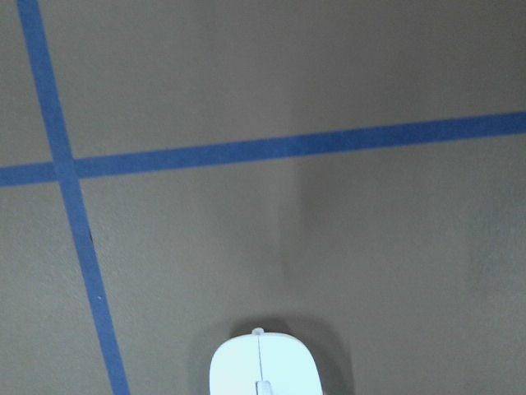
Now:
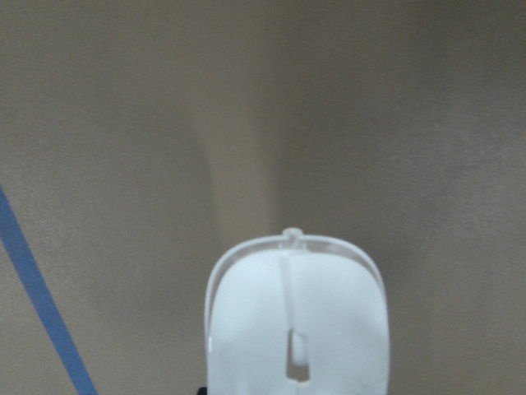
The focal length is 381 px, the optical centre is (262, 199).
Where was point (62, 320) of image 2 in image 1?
out of view
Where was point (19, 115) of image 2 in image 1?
[137, 287]
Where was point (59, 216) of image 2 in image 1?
[153, 360]
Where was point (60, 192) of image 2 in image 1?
[157, 342]
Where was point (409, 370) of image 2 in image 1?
out of view
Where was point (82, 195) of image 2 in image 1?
[173, 345]
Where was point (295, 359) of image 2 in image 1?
out of view
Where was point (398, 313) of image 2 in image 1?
out of view
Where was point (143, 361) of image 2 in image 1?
out of view
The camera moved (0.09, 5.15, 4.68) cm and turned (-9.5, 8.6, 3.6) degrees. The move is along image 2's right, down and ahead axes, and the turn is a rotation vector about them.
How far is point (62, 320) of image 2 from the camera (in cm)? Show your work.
Same point in image 1: out of view, so can't triangulate
Depth by eye ≈ 18.7 cm
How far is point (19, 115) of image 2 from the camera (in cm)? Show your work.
Same point in image 1: (137, 287)
Lens distortion: small
Without the rotation = (137, 287) rotated by (9.5, -8.6, -3.6) degrees = (78, 235)
Parallax in y = 235 - 115 = 120 px
Pixels from centre = 235 - 199 = 36 px
Depth = (focal length * move down - pixels from centre * move ahead) / parallax = (381 * 5.15 - 36 * 4.68) / 120 = (1962.15 - 168.48) / 120 = 1793.67 / 120 = 14.9 cm
